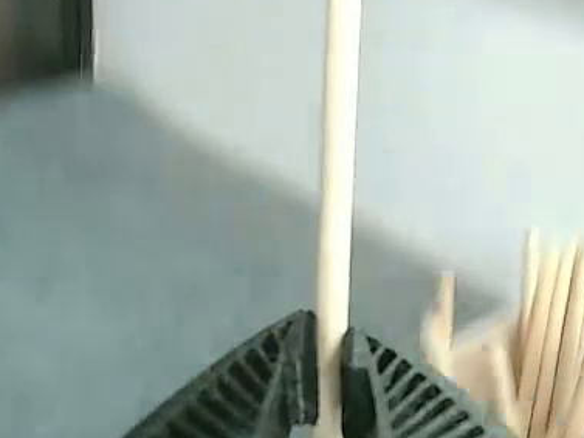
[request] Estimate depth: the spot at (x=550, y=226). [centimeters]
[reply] about 46.5 centimetres
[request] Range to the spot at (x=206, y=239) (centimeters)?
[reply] about 53.6 centimetres
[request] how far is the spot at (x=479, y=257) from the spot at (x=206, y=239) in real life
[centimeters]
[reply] about 20.5 centimetres
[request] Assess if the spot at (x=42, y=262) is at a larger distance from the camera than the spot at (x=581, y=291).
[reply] yes
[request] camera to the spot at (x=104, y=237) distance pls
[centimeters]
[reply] about 52.4 centimetres
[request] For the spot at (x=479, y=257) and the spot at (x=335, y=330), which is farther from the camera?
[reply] the spot at (x=479, y=257)
